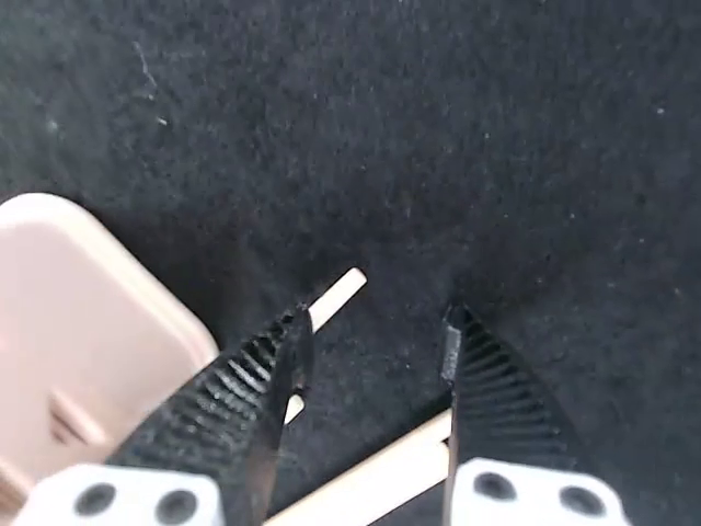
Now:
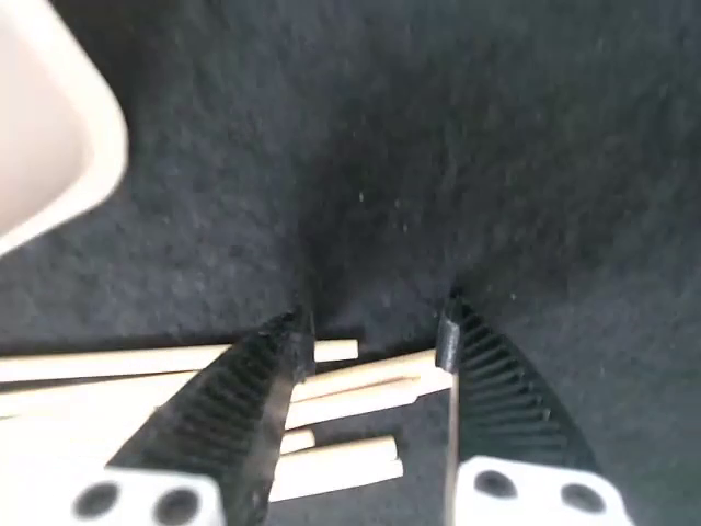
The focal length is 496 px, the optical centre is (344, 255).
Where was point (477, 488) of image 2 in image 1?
on the gripper
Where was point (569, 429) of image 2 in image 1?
on the gripper
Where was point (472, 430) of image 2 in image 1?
on the gripper
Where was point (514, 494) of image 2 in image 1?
on the gripper
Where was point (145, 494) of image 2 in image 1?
on the gripper
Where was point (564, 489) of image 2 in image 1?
on the gripper
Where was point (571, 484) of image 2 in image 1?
on the gripper
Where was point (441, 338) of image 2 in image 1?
on the gripper
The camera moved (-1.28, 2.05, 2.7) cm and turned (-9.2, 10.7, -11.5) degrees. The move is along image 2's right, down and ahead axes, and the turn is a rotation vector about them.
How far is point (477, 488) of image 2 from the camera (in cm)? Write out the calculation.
Match in image 1: it moves with the camera, so can't triangulate
Depth ~ 7.6 cm
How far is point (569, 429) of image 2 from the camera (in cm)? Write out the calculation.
Match in image 1: it moves with the camera, so can't triangulate
Depth ~ 9.0 cm
